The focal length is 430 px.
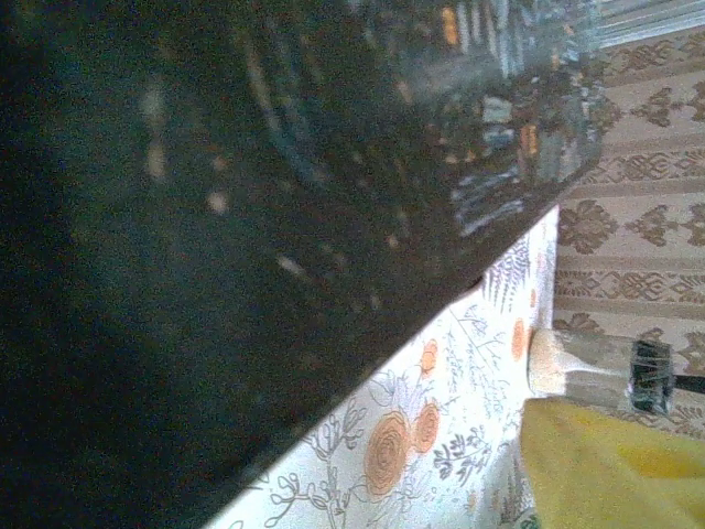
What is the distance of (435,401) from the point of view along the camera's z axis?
0.242 m

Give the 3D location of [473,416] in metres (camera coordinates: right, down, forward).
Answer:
(0.080, 0.103, 0.293)

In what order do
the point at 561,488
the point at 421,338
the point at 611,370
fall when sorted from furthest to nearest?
1. the point at 611,370
2. the point at 421,338
3. the point at 561,488

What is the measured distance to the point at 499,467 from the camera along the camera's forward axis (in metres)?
0.346

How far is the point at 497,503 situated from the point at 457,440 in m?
0.120

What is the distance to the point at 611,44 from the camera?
0.538m

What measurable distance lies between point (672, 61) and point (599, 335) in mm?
355

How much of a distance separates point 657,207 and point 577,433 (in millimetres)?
528

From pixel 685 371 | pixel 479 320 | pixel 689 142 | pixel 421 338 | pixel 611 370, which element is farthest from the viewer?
pixel 689 142

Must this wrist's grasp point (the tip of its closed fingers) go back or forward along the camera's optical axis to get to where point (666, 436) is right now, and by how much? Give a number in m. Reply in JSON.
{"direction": "back", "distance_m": 0.023}

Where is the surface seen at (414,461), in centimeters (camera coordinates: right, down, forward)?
(3.1, 10.3, 22.4)

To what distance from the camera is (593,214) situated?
1.734 feet

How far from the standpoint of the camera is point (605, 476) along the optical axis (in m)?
0.063

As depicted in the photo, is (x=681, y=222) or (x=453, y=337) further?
(x=681, y=222)

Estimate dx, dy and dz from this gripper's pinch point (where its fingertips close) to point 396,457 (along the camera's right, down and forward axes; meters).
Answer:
(0.018, 0.060, 0.115)

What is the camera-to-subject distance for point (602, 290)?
0.510 meters

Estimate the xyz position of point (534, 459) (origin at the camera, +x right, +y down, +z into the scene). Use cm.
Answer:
(3.7, 4.0, 8.7)

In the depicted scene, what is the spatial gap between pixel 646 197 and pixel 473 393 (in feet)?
1.220

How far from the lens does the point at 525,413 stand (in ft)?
0.301

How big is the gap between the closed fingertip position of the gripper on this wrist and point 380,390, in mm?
103

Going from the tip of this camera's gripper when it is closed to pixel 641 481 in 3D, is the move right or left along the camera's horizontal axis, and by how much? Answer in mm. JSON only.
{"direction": "right", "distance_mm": 38}

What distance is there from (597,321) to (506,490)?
24.9cm

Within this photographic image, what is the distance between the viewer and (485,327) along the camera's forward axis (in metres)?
0.306

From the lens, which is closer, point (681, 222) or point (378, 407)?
point (378, 407)

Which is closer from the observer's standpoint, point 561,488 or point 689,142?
point 561,488

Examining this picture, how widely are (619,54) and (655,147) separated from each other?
0.133 metres

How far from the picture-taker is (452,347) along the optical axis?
259mm
